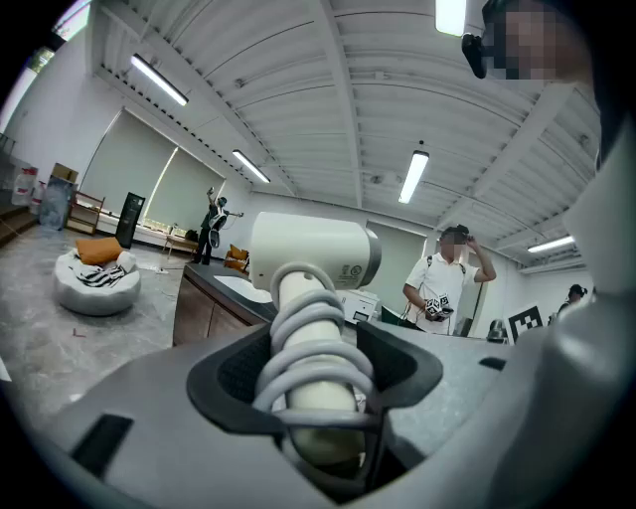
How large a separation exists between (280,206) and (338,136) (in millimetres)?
2975

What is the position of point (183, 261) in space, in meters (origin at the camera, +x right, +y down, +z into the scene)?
(-3.024, 0.221, 2.738)

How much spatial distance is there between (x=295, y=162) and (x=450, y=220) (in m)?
3.446

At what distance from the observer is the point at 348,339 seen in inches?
92.74

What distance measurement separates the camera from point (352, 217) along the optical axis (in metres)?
3.921

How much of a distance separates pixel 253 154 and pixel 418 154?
10.855ft

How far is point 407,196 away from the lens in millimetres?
2203

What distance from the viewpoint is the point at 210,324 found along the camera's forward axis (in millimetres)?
709

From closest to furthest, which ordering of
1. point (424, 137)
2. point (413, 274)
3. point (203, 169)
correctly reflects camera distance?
point (413, 274) < point (424, 137) < point (203, 169)

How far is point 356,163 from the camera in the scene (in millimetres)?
2140

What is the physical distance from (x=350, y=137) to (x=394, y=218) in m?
2.589

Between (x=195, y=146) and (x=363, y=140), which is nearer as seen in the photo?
(x=363, y=140)

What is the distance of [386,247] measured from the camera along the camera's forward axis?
3628 mm

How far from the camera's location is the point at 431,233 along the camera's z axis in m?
3.317

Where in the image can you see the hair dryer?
(312,254)

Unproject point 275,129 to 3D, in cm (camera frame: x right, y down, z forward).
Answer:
(-69.5, -208.0, 207.8)

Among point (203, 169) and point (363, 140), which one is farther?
point (203, 169)

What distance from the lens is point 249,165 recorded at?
2.788 meters
